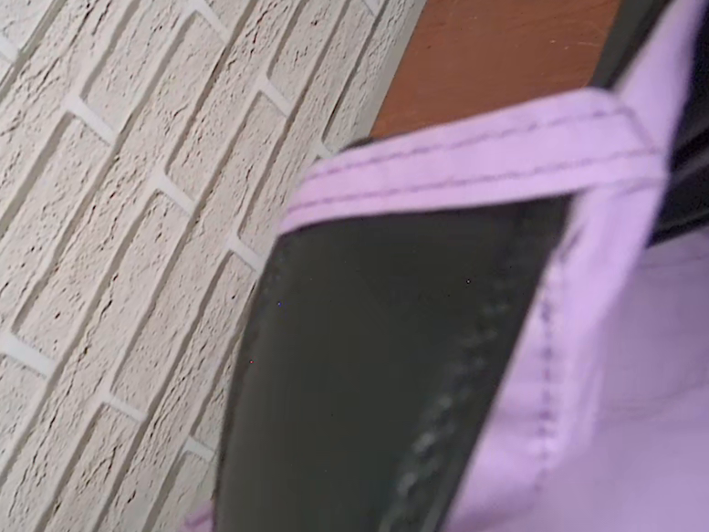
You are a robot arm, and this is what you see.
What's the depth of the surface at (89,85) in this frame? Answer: 45.9 cm
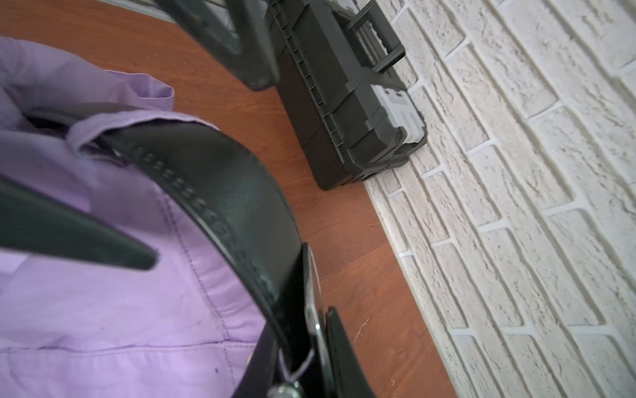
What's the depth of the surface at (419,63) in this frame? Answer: 45.0 cm
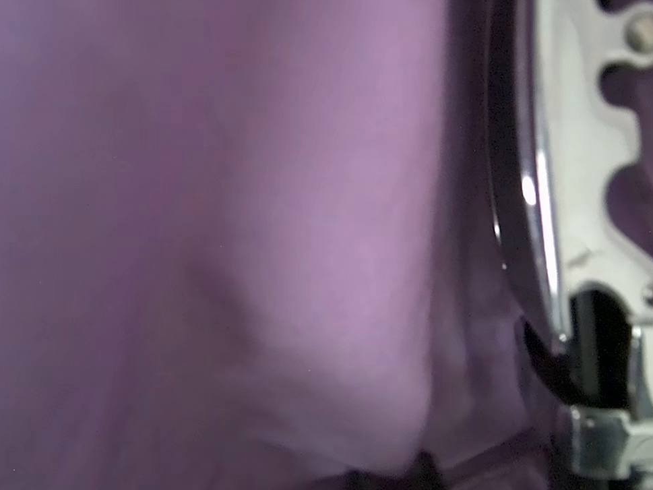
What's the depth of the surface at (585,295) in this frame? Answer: 6.4 cm
